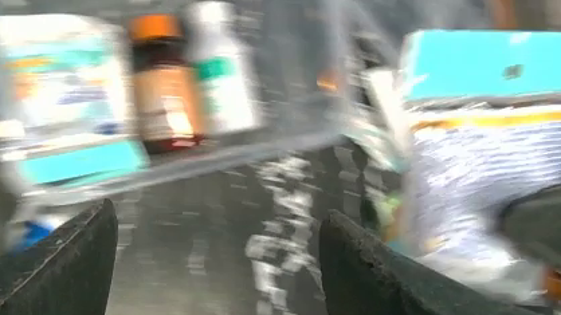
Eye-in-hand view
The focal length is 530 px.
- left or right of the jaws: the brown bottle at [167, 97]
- The answer is left.
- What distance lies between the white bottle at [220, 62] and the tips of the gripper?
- About 25.1 centimetres straight-line.
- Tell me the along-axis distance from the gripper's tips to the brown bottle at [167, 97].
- 18.3 centimetres.
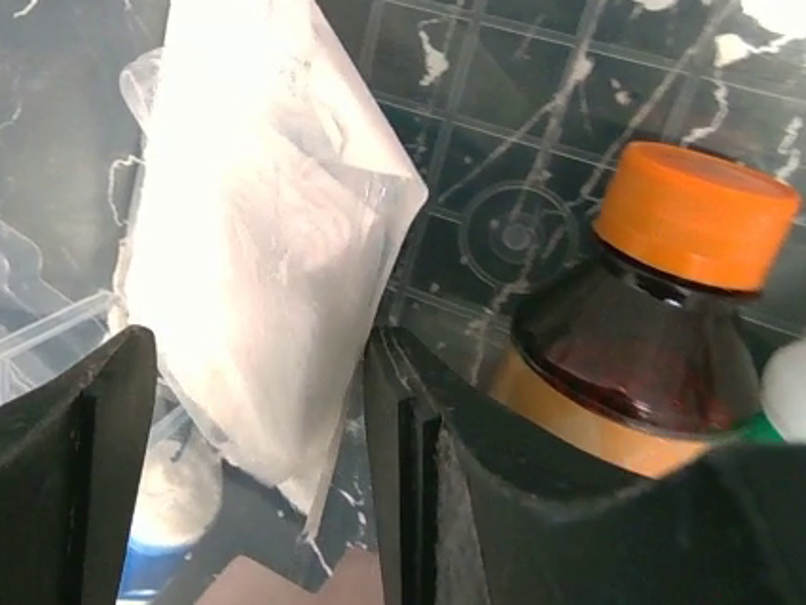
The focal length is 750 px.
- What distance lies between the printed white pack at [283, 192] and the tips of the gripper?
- About 3.0 centimetres straight-line.
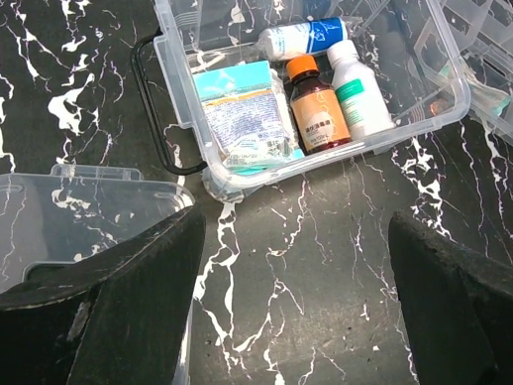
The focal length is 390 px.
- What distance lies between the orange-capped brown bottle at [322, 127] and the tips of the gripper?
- About 21.3 centimetres straight-line.
